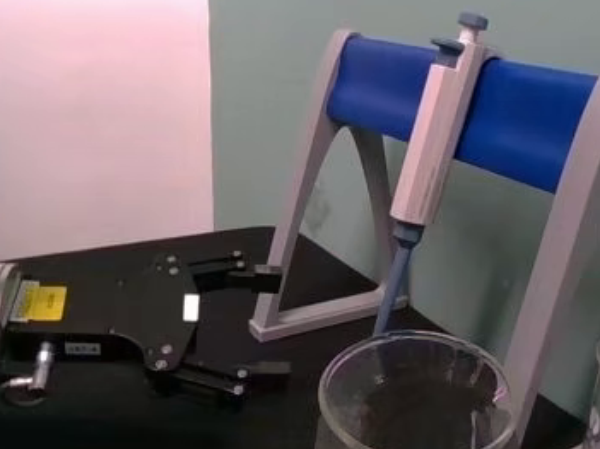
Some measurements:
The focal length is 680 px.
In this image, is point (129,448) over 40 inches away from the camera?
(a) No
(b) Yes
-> a
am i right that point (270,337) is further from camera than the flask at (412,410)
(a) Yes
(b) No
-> a
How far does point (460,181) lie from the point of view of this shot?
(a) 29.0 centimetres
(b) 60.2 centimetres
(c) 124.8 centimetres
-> b
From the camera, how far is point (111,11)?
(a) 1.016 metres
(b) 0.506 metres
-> a
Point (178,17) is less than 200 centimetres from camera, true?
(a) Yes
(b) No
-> a
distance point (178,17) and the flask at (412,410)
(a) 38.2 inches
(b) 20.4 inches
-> a
